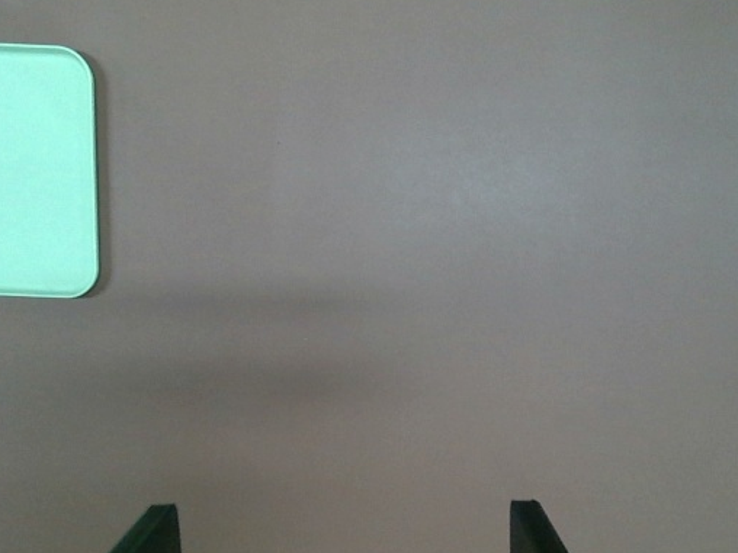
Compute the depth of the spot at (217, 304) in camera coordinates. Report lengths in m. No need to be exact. 0.63 m
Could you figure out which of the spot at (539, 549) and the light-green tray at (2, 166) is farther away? The light-green tray at (2, 166)
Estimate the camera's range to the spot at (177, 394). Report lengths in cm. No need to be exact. 64 cm
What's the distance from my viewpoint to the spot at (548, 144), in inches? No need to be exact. 24 in
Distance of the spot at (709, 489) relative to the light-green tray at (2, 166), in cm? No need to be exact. 88 cm
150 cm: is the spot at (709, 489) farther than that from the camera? No
